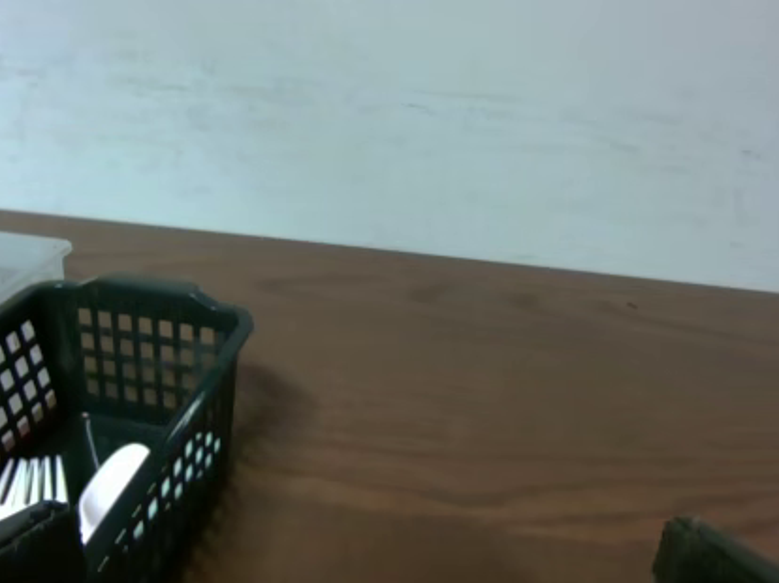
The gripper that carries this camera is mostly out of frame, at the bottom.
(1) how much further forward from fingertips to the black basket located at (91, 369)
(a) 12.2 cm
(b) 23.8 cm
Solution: b
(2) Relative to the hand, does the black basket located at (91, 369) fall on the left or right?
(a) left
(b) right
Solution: a
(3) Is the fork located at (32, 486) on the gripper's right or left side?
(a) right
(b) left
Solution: b
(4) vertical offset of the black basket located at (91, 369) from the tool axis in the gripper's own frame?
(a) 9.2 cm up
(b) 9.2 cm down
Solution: b
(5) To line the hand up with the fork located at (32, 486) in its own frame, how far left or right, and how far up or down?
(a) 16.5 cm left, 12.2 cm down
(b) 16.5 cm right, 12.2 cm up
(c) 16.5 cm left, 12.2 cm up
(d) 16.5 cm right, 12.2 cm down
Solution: a
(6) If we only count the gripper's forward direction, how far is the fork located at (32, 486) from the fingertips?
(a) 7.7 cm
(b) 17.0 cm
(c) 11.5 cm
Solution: b
